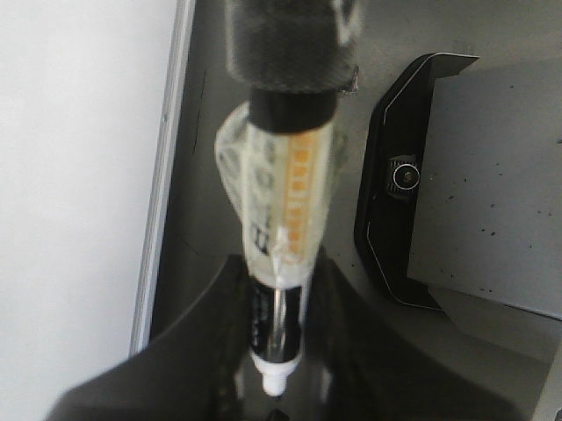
what's the gap in depth from the spot at pixel (227, 131) to the spot at pixel (23, 246) 18.5 cm
Now determine: the spot at pixel (471, 145) or the spot at pixel (106, 258), which is farther from the camera? the spot at pixel (471, 145)
How far off is the spot at pixel (410, 239) from whoever took this picture? 85.1 cm
What's the length of the vector from the spot at pixel (239, 360) to the spot at pixel (317, 242)? 3.1 cm
What's the depth of the spot at pixel (317, 242) in this frame? 9.9 cm
Can you estimate how far the spot at pixel (227, 131) is from the spot at pixel (471, 145)? 63.7 cm
What's the camera depth reading for the spot at pixel (239, 360)? 9.2 cm
Determine the distance from the spot at pixel (23, 246) to the spot at pixel (106, 258). 6.3 cm
